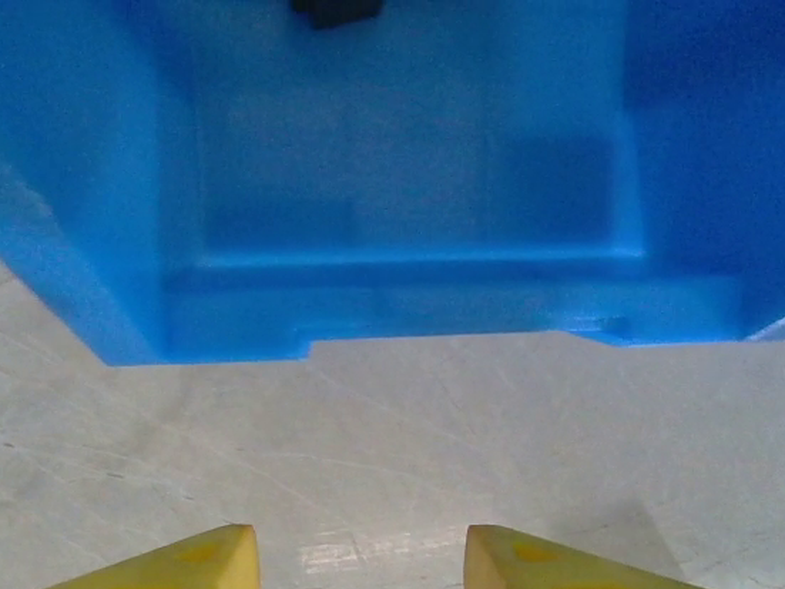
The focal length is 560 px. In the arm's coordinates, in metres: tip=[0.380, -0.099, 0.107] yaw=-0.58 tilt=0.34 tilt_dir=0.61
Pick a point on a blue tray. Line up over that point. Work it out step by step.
Blue tray: pixel (217, 178)
Going straight down, the gripper lands at: (323, 417)
Offset right in the image ≈ -0.029 m
Offset up in the image ≈ 0.072 m
Image right, in the arm's axes = (cos(yaw), sin(yaw)) = (cos(-0.58), sin(-0.58)) = (0.836, -0.548)
Image up, in the arm's axes = (-sin(yaw), cos(yaw)) = (0.548, 0.836)
Move = offset right · image right + offset up · image up = -0.029 · (0.836, -0.548) + 0.072 · (0.548, 0.836) = (0.015, 0.076) m
Target = tip + move = (0.380, -0.099) + (0.015, 0.076) = (0.395, -0.023) m
Length of the move = √(0.015² + 0.076²) = 0.077 m
Lined up to begin with (within 0.02 m)? 0.077 ≥ 0.02, so no
